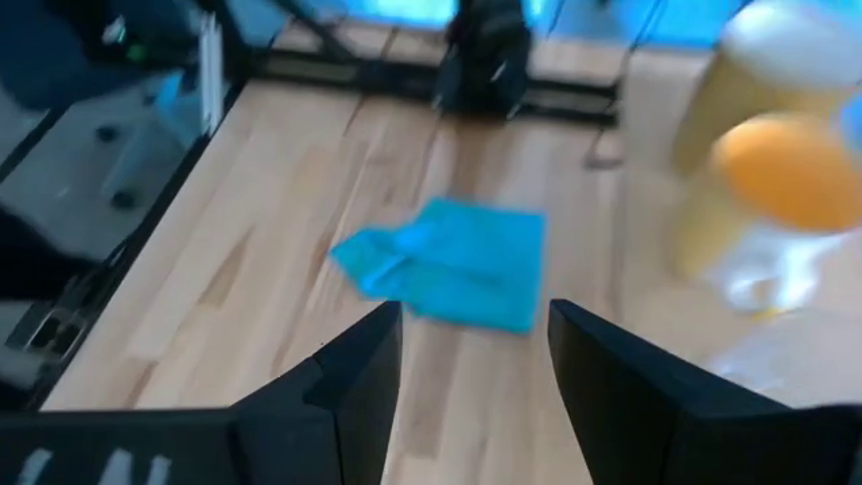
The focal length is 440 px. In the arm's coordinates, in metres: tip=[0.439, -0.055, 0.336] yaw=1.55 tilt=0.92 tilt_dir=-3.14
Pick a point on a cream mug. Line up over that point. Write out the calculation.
Cream mug: at (771, 209)
Spot straight below the gripper: (463, 461)
Offset right in the picture ≈ 0.169 m
Offset up in the picture ≈ 0.101 m
Picture right, in the arm's axes = (cos(yaw), sin(yaw)) = (cos(1.55), sin(1.55)) = (0.021, 1.000)
Picture up, in the arm's axes = (-sin(yaw), cos(yaw)) = (-1.000, 0.021)
Move = offset right × picture right + offset up × picture up = 0.169 × (0.021, 1.000) + 0.101 × (-1.000, 0.021) = (-0.097, 0.171) m
New position = tip + move = (0.439, -0.055) + (-0.097, 0.171) = (0.342, 0.116) m
Length of the move = √((-0.097)² + 0.171²) = 0.197 m
Already lined up (within 0.02 m)? 0.197 ≥ 0.02, so no
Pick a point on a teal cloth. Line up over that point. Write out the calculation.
Teal cloth: at (455, 263)
Spot straight below the gripper: (463, 461)
Offset right in the picture ≈ -0.003 m
Offset up in the picture ≈ 0.195 m
Picture right, in the arm's axes = (cos(yaw), sin(yaw)) = (cos(1.55), sin(1.55)) = (0.021, 1.000)
Picture up, in the arm's axes = (-sin(yaw), cos(yaw)) = (-1.000, 0.021)
Move = offset right × picture right + offset up × picture up = -0.003 × (0.021, 1.000) + 0.195 × (-1.000, 0.021) = (-0.195, 0.001) m
New position = tip + move = (0.439, -0.055) + (-0.195, 0.001) = (0.244, -0.054) m
Length of the move = √((-0.195)² + 0.001²) = 0.195 m
Already lined up (within 0.02 m)? 0.195 ≥ 0.02, so no
